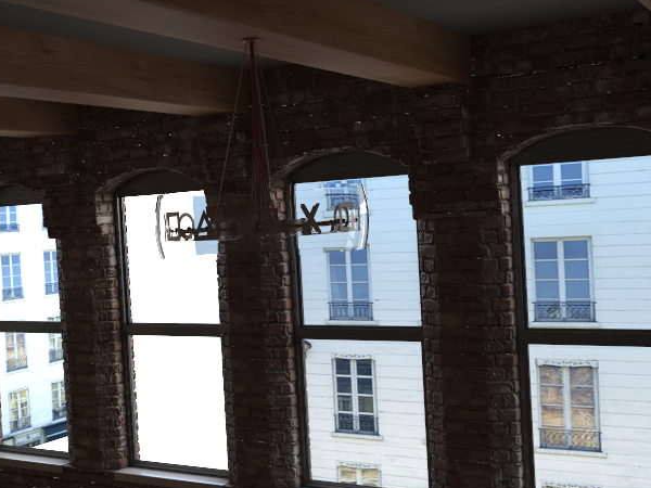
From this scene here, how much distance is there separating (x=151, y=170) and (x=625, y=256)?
3.21 m

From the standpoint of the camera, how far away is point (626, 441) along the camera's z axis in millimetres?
5305

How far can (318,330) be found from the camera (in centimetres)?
616

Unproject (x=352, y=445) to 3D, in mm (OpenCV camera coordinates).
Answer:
(165, 1270, 6101)

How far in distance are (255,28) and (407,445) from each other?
327 cm

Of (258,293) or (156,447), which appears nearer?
(258,293)

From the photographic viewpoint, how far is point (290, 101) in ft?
19.5

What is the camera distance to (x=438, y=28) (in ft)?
16.4

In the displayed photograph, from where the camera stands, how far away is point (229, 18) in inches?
130

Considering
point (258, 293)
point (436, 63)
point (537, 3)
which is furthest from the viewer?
point (258, 293)

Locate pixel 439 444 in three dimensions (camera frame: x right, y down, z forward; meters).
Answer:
(0.66, 1.17, 5.67)

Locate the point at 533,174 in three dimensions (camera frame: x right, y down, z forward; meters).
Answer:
(1.16, -0.39, 5.49)

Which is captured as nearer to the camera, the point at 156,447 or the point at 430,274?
the point at 430,274

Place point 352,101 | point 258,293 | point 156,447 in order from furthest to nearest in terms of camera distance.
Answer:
point 156,447
point 258,293
point 352,101

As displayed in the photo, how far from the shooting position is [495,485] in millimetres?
5494

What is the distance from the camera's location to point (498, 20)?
196 inches

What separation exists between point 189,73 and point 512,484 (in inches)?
117

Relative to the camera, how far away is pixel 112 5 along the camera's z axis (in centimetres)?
291

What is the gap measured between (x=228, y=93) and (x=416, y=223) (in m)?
1.39

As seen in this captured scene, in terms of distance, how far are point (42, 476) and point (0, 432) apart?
2.28 ft

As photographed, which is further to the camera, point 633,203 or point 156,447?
point 156,447

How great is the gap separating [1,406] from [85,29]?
4169mm

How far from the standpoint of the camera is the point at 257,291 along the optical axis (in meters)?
6.17
